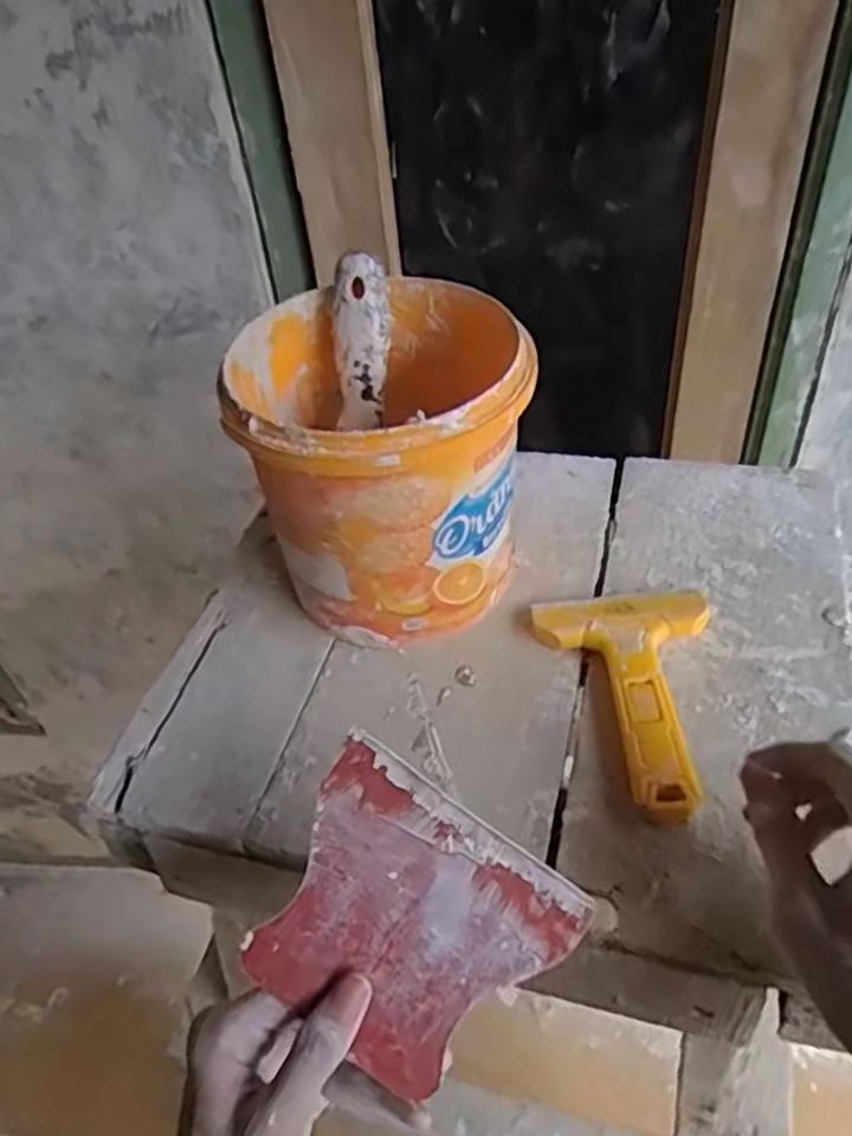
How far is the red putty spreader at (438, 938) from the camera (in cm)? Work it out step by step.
Opposite edges: (323, 780), (567, 956)
True size: about 12.3 cm
Size in the image = sqrt((567 - 323)^2 + (956 - 780)^2) = 301 px
Focal length: about 820 px
Distance from the camera = focal length * true size / size in the image = 820 * 12.3 / 301 = 33.5 cm
